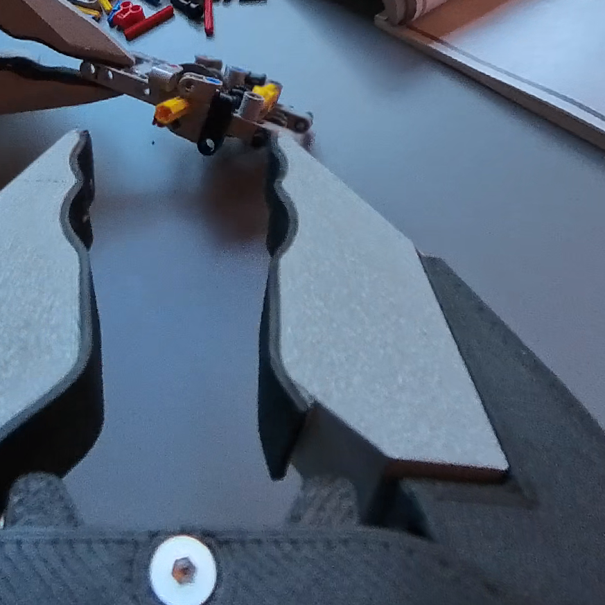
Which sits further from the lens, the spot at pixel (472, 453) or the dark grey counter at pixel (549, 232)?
The dark grey counter at pixel (549, 232) is farther.
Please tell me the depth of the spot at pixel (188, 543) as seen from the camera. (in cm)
Close to 5.7 centimeters.
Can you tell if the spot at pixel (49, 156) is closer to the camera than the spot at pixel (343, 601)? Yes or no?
no
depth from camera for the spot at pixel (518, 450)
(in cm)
I'd say 7.6 centimeters.
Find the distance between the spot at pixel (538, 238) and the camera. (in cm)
Somewhere near 21.0 centimeters.
